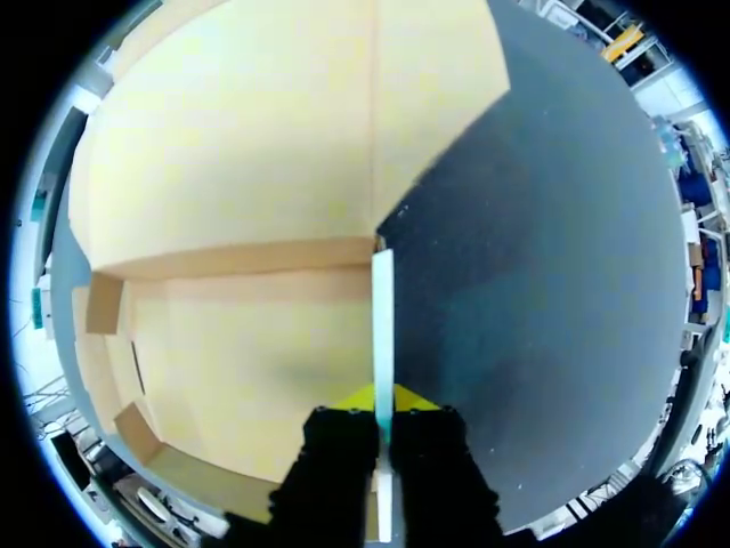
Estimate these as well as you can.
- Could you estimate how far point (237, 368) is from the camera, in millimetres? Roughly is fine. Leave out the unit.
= 104
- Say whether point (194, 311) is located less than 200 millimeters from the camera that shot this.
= yes
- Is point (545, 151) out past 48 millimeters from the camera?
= yes
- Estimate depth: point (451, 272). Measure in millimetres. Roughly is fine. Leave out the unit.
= 105
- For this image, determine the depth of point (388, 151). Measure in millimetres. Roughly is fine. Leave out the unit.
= 102
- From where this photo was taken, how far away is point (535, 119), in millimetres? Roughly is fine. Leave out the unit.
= 103
